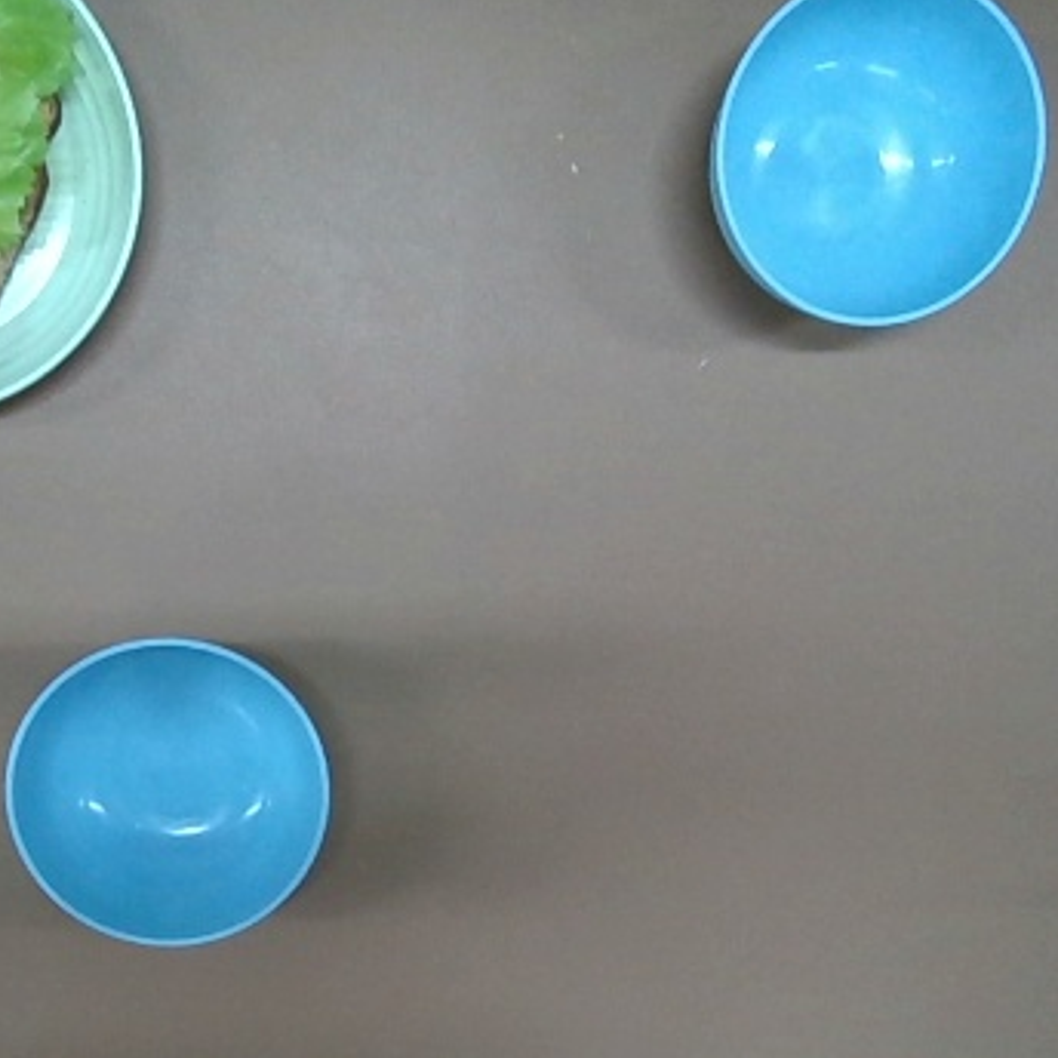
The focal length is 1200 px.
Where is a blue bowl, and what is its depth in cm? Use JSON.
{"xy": [881, 143], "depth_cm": 50.7}
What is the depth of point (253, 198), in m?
0.503
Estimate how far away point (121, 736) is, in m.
0.531
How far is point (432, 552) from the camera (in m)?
0.539
